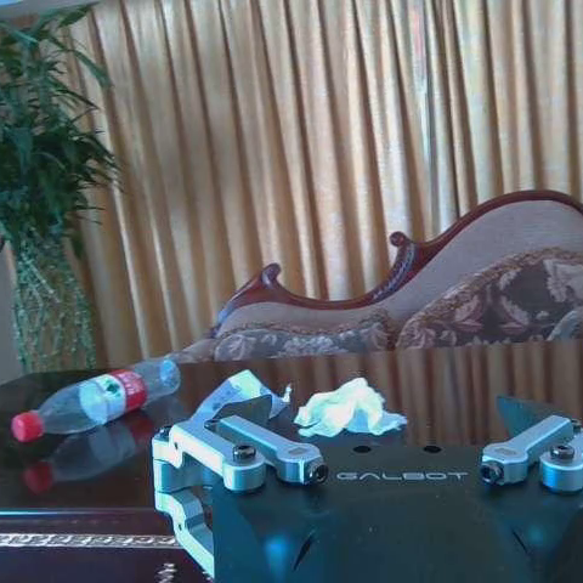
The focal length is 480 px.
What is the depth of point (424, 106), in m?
2.363
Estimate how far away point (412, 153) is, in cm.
241.4
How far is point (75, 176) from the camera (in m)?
2.113
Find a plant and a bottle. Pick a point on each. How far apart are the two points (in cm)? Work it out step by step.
Plant: pixel (40, 154), depth ≈ 189.0 cm
Bottle: pixel (83, 406), depth ≈ 59.6 cm
Difference in the image plane ≈ 117.1 cm
Depth difference = 189.0 − 59.6 = 129.4 cm
Total distance = √(difference in the image plane² + depth difference²) = √(117.1² + 129.4²) = 174.5 cm
